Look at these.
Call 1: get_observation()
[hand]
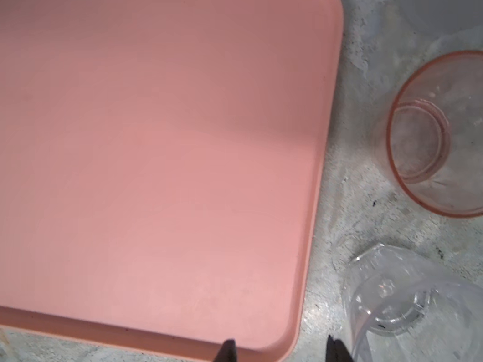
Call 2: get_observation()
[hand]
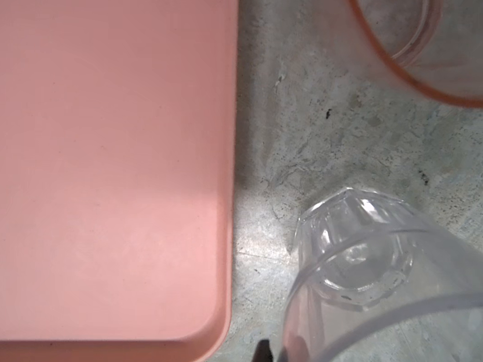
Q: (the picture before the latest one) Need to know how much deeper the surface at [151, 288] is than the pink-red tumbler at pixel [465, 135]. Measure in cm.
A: 4 cm.
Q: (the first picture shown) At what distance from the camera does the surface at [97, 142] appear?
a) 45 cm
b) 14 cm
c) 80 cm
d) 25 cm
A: d
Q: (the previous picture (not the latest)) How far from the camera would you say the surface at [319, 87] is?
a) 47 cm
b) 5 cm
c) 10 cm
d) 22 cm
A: d
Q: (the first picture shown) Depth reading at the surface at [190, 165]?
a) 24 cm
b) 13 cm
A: a
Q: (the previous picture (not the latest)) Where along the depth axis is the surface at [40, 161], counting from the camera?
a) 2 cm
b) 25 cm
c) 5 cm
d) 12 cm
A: b
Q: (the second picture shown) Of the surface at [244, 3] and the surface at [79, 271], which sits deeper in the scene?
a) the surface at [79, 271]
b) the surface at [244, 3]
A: a
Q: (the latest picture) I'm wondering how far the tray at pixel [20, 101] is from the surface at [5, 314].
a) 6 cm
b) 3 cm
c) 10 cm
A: c
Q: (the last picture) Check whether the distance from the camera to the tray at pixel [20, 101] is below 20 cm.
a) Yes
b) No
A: a
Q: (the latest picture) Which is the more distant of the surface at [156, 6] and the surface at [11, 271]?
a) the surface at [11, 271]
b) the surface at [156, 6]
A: a
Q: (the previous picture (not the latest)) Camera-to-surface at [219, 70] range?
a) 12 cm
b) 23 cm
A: b
